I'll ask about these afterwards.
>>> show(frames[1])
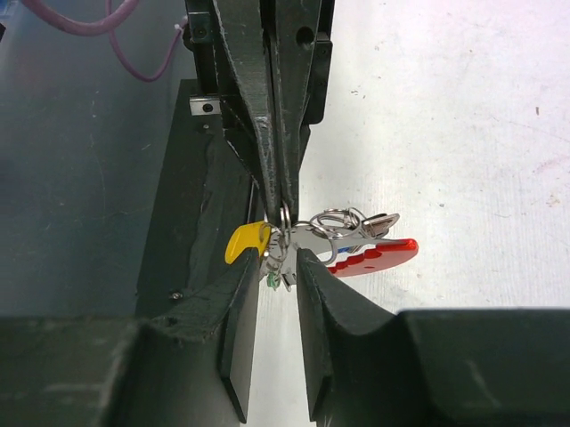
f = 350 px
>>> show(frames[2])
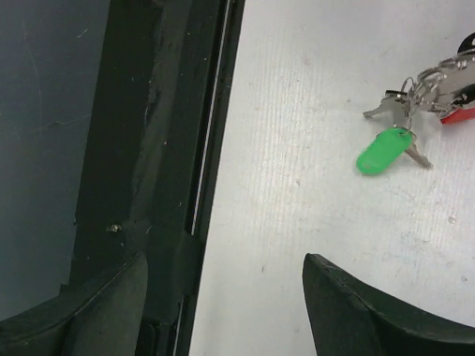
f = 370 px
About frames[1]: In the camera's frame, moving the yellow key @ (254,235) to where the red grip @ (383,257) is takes 0.06 metres right, 0.01 metres down and 0.01 metres forward.
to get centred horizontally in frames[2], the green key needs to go left.
